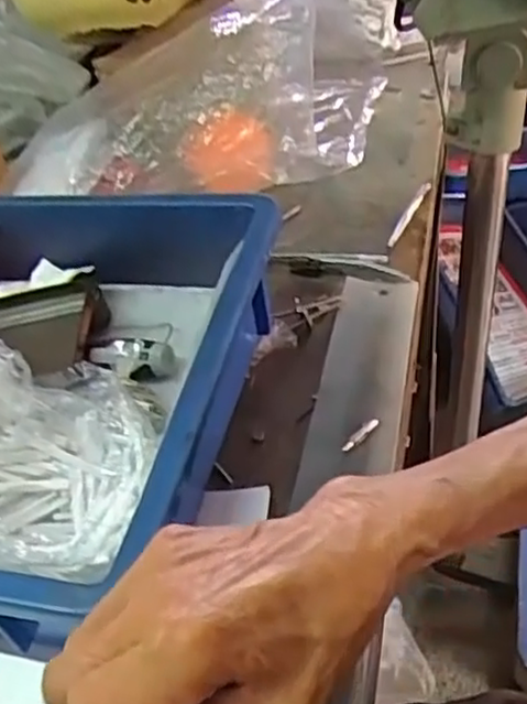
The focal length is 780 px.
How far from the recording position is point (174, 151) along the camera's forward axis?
0.59 meters

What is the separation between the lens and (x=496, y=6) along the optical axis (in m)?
0.57

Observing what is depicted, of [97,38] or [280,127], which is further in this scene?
[97,38]

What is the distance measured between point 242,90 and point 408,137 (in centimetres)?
28.7

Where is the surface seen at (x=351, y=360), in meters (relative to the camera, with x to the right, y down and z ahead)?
(0.057, 0.006, 0.504)

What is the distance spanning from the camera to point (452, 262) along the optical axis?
160.9 centimetres

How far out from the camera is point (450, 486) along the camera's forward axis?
26.5cm

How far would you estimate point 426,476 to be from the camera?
272mm

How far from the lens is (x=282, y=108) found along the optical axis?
0.55 meters

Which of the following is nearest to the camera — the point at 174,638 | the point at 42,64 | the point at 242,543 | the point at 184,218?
the point at 174,638

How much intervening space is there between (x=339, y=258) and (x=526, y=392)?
901 millimetres

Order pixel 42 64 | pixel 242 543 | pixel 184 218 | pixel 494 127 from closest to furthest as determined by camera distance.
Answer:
1. pixel 242 543
2. pixel 184 218
3. pixel 494 127
4. pixel 42 64

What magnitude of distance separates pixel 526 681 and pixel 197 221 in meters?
0.74

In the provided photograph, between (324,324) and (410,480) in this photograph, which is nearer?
(410,480)

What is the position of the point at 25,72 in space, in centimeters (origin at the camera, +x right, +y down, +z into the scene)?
(-22.8, -26.7, 80.1)

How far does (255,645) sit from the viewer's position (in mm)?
217

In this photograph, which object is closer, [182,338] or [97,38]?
[182,338]

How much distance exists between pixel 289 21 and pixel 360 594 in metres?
0.43

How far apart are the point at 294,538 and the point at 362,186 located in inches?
20.76

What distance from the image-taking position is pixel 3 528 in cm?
37.3

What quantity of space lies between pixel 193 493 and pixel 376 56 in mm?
825

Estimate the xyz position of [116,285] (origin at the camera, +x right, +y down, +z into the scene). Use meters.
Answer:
(-0.103, -0.045, 0.562)

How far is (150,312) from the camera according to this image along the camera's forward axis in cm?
55.6
